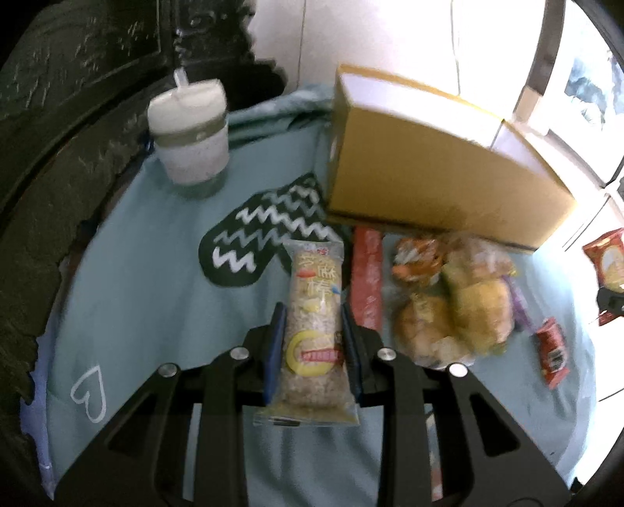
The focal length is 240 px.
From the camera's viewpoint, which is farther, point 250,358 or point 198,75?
point 198,75

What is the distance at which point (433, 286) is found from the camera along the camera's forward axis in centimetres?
19.2

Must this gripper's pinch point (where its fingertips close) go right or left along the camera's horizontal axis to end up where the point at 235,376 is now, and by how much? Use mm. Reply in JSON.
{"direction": "left", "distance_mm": 24}

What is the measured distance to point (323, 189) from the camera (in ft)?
0.848

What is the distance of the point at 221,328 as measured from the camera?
165 millimetres

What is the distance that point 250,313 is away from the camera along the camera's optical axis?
0.175 metres

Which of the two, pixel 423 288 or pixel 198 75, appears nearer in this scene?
pixel 423 288

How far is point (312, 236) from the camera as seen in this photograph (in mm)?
225

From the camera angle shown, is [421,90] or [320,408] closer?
[320,408]

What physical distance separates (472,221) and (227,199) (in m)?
0.264

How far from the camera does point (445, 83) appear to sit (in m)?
0.327

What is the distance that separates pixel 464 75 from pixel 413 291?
1.434 ft

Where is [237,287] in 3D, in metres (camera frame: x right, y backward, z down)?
(-0.060, -0.187, 0.031)

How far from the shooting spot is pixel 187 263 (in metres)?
0.195

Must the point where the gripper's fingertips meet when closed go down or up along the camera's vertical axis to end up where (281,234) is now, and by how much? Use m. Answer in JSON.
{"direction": "up", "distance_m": 0.048}

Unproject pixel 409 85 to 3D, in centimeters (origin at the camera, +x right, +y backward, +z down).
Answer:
(15.2, -28.7, -25.2)

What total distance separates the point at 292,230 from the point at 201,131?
12.7cm

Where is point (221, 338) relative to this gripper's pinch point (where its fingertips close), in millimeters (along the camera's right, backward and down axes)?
(-66, -30, 32)

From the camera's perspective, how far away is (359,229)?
220 mm

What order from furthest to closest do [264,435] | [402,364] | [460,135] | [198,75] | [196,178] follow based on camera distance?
[198,75], [196,178], [460,135], [264,435], [402,364]

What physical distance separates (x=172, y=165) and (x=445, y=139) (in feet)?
0.790

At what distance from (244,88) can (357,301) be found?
346mm

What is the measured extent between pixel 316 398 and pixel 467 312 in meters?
0.124

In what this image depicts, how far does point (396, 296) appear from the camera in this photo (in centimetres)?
19.5

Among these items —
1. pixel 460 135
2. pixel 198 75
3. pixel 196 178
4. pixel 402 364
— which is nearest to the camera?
pixel 402 364

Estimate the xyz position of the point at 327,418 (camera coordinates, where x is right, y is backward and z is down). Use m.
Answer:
(0.007, -0.082, 0.071)

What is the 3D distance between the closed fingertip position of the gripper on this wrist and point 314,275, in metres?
0.020
